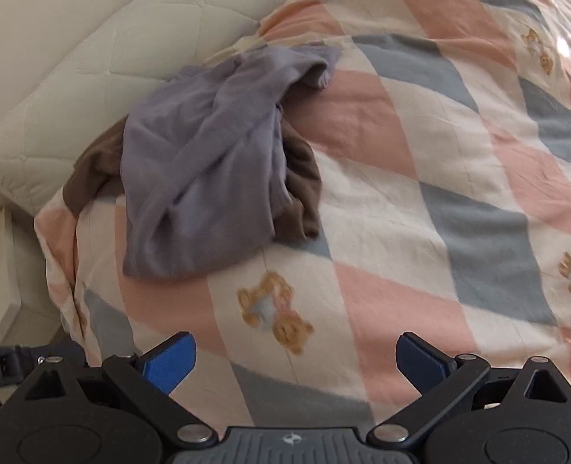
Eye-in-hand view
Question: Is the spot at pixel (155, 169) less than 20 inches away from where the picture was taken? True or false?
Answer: true

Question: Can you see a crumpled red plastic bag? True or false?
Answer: false

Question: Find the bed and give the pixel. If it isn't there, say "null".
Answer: (474, 227)

